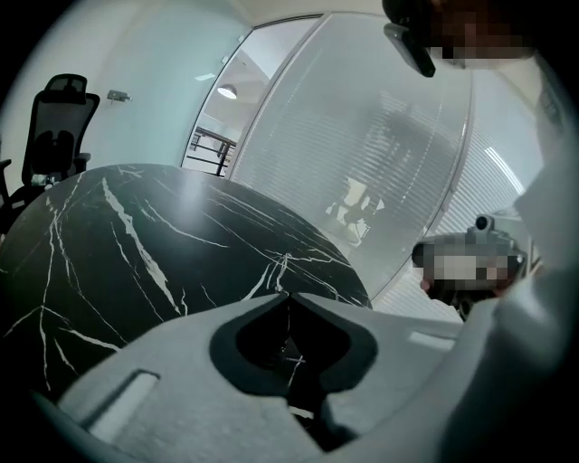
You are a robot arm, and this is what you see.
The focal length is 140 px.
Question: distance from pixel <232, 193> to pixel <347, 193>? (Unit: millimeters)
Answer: 488 mm.

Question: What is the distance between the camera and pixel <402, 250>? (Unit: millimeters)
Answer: 510 mm.

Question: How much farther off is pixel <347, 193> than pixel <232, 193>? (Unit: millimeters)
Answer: 113 mm.

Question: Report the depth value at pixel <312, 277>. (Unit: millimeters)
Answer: 263 mm.

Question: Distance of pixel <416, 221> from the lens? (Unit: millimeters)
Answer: 470 mm.

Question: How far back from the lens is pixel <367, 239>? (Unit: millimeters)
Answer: 573 mm.

